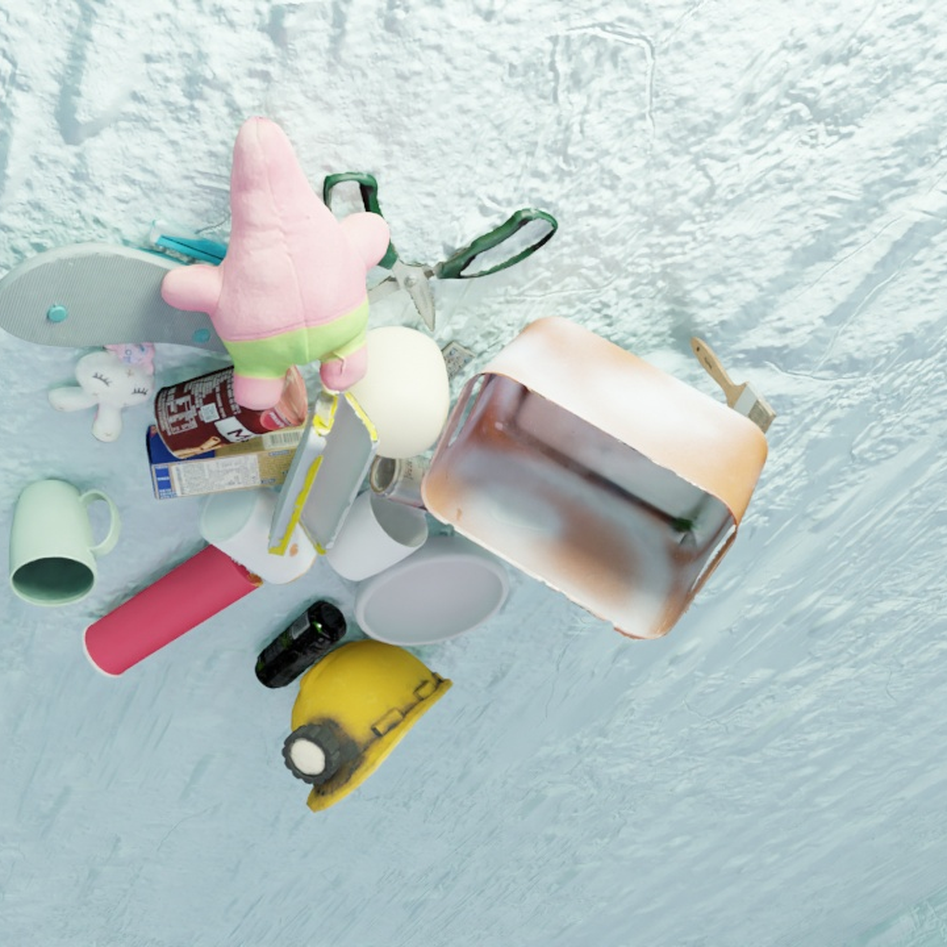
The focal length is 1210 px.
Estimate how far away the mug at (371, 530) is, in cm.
129.0
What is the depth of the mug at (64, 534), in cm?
117.1
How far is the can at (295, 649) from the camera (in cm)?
144.7
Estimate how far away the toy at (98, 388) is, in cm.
107.3
